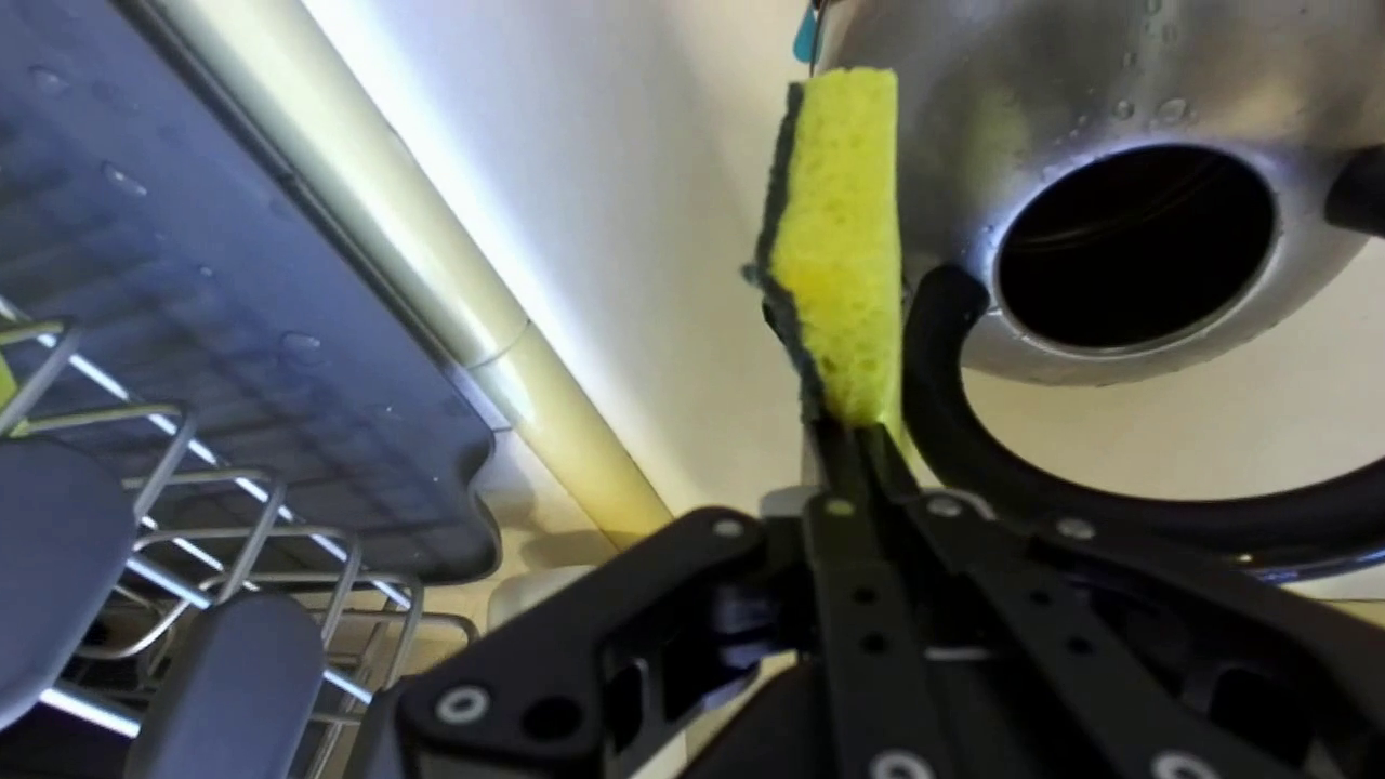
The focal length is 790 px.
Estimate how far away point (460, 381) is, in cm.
24.1
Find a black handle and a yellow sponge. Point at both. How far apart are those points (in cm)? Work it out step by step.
Black handle: at (1310, 528), depth ≈ 14.8 cm
Yellow sponge: at (829, 263), depth ≈ 13.4 cm
Offset in the image plane ≈ 10.3 cm
Depth offset = 14.8 − 13.4 = 1.4 cm
Total distance = √(offset in the image plane² + depth offset²) = √(10.3² + 1.4²) = 10.4 cm
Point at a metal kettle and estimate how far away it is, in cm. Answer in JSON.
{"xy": [1137, 133], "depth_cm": 20.7}
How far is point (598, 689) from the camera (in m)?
0.09
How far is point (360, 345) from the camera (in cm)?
22.7
